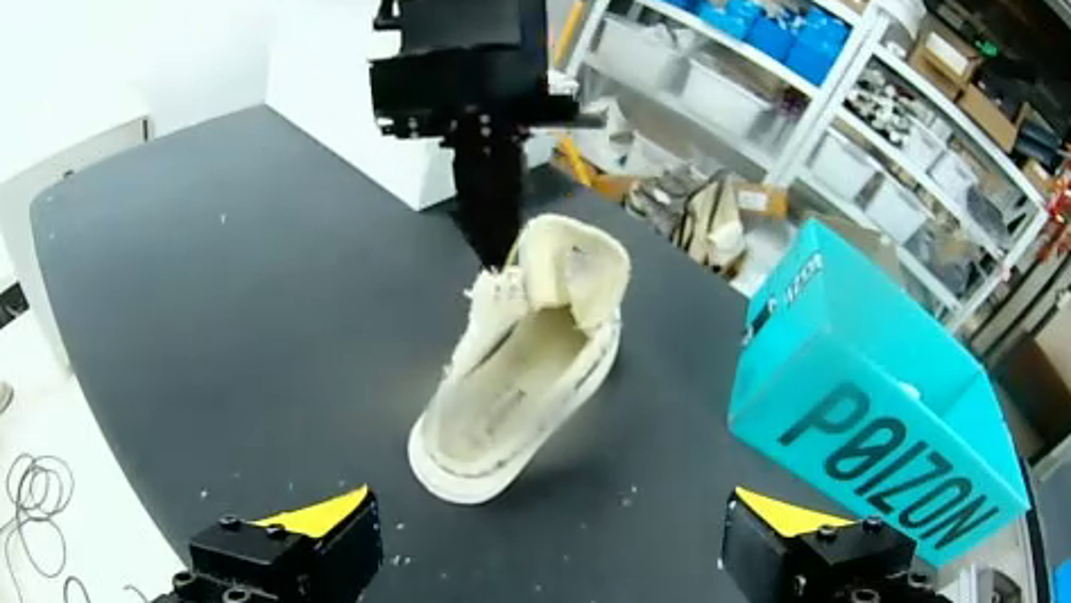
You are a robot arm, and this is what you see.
**Question:** How wide is the shoe where the fingers would close on it?
[A] 5.0 centimetres
[B] 21.6 centimetres
[C] 10.4 centimetres
**Answer:** [C]

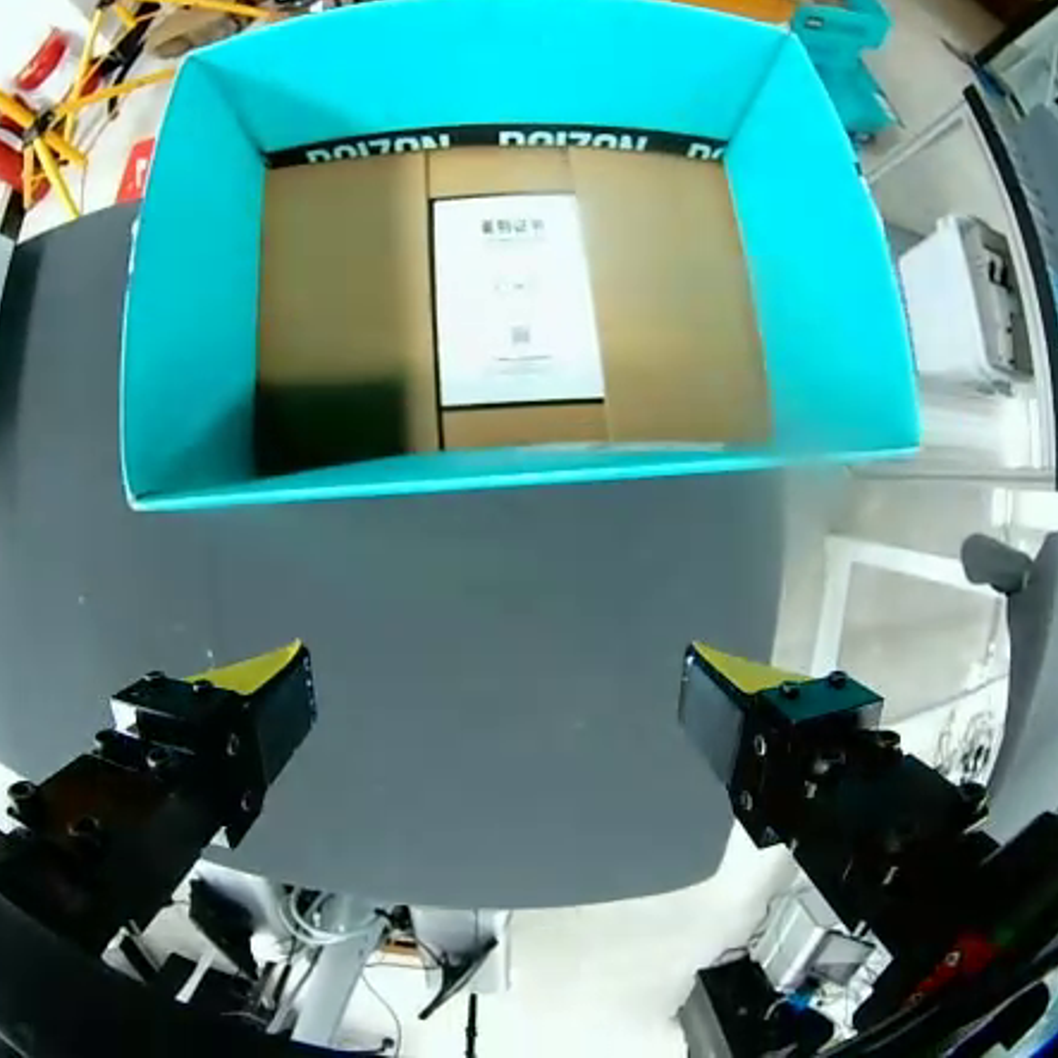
**Question:** How wide is the white label where the fingers would close on it?
[A] 11.2 centimetres
[B] 25.0 centimetres
[C] 37.3 centimetres
[D] 16.8 centimetres
**Answer:** [A]

